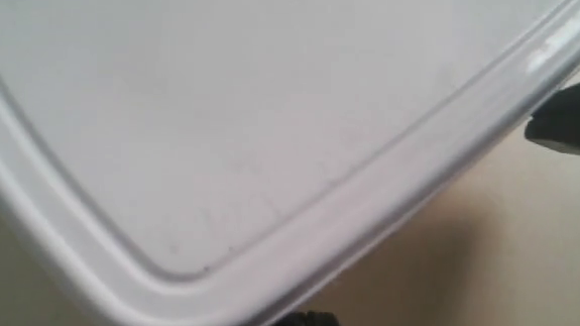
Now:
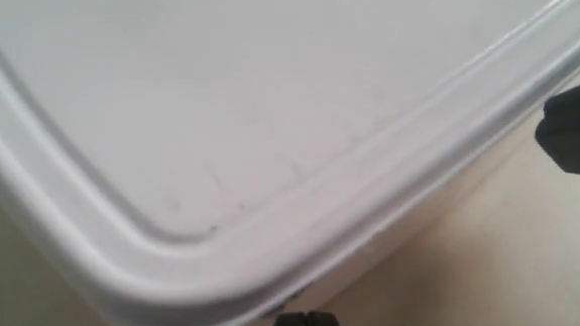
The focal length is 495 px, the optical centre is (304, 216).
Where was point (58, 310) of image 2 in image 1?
out of view
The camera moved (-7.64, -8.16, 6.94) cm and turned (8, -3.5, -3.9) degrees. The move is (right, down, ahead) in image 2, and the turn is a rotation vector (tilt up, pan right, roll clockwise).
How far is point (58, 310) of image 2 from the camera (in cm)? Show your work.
In image 1: out of view, so can't triangulate
Depth by eye ≈ 14.6 cm
